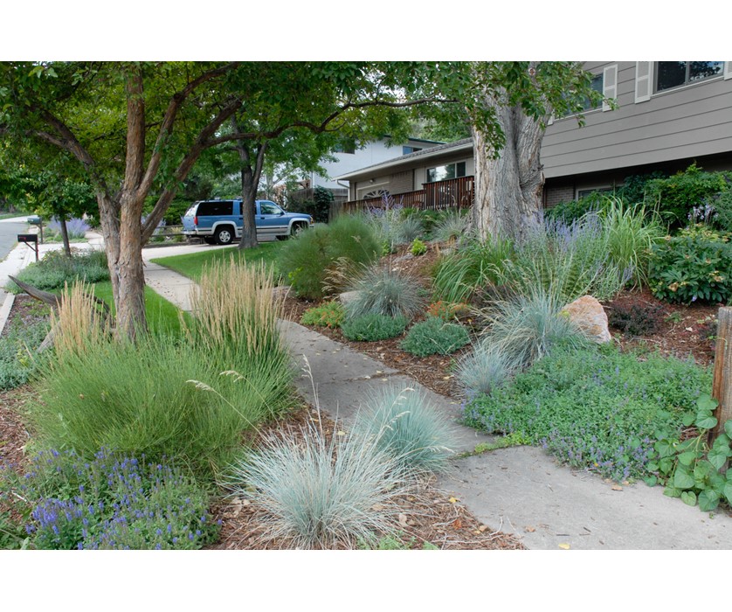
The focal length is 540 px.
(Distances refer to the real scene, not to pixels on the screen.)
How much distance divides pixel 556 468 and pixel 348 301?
16.2 feet

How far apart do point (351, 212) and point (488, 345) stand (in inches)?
522

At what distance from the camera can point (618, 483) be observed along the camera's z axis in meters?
3.45

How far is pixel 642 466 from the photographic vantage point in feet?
11.7

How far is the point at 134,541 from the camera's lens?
259cm

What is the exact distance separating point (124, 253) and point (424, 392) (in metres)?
3.19

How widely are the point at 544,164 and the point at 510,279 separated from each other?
8674 millimetres

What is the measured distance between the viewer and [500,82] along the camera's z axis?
5.02 metres

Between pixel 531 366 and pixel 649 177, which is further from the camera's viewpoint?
pixel 649 177

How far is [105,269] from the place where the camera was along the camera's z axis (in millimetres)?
14055

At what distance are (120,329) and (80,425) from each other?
1786 millimetres

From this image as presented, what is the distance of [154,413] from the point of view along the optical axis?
329 centimetres

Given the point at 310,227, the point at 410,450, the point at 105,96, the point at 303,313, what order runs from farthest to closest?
the point at 310,227, the point at 303,313, the point at 105,96, the point at 410,450

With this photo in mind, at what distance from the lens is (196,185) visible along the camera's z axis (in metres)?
32.3

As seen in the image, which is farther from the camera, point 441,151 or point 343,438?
point 441,151

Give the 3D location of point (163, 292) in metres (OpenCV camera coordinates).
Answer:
(-4.17, -0.28, 11.20)

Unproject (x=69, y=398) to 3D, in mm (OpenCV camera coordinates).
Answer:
(-1868, 580, 3424)

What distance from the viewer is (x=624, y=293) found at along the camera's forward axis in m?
6.87

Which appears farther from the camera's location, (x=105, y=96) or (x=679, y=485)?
(x=105, y=96)

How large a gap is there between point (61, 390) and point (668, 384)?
14.3ft

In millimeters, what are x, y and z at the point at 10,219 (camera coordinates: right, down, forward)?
(-32174, -7875, 49250)

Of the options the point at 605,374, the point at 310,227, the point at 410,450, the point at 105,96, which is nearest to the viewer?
the point at 410,450

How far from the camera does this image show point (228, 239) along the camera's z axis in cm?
2386
